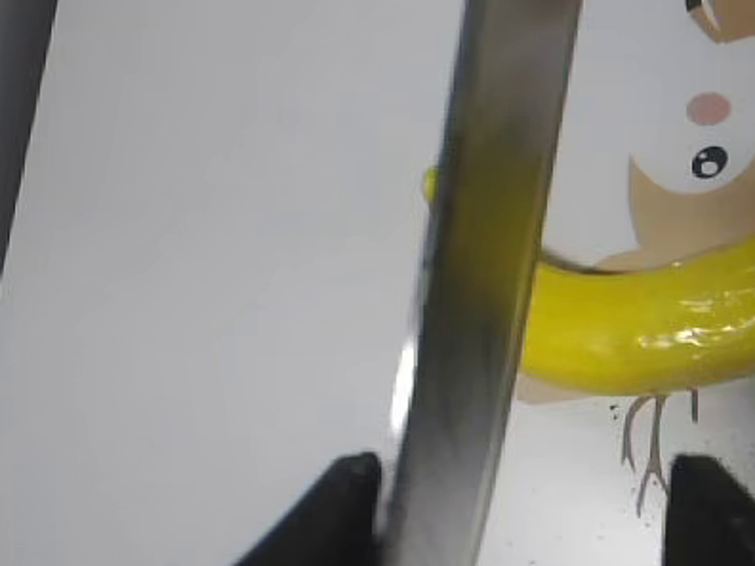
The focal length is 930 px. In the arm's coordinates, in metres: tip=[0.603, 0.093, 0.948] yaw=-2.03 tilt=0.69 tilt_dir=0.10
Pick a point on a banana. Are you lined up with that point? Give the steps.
Banana: pixel (706, 319)
Spot straight below the gripper: (749, 501)
Gap right in the image ≈ -0.002 m
Gap up in the image ≈ 0.048 m
Image right, in the arm's axes = (cos(yaw), sin(yaw)) = (cos(-2.03), sin(-2.03)) = (-0.443, -0.896)
Image up, in the arm's axes = (-sin(yaw), cos(yaw)) = (0.896, -0.443)
Move = gap right * image right + gap up * image up = -0.002 * (-0.443, -0.896) + 0.048 * (0.896, -0.443) = (0.044, -0.019) m
Target = tip + move = (0.603, 0.093) + (0.044, -0.019) = (0.647, 0.074) m
Distance to move = sqrt(0.044^2 + (-0.019)^2) = 0.048 m
Lined up (within 0.02 m)? 0.048 >= 0.02, so no
